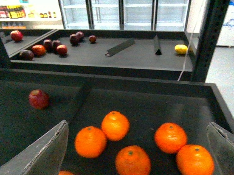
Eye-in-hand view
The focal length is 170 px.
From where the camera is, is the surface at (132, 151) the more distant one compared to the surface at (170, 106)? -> no
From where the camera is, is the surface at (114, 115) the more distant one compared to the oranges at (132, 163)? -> yes
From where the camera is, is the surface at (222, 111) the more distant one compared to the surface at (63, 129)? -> yes
